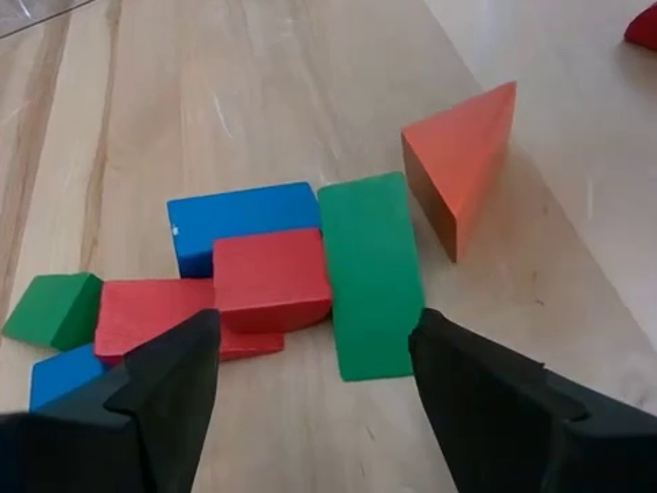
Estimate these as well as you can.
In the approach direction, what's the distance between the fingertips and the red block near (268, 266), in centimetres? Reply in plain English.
Approx. 4.3 centimeters.

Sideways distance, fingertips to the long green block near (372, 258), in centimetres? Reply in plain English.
For the long green block near (372, 258): 2.1 centimeters right.

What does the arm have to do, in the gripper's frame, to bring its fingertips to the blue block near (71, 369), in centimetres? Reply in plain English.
Head 8.3 centimeters left, 3.8 centimeters down and 3.5 centimeters forward.

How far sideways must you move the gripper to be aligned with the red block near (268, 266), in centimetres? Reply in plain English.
Around 1.4 centimeters left.

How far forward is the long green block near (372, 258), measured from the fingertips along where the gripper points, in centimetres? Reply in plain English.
4.0 centimeters along the approach axis.

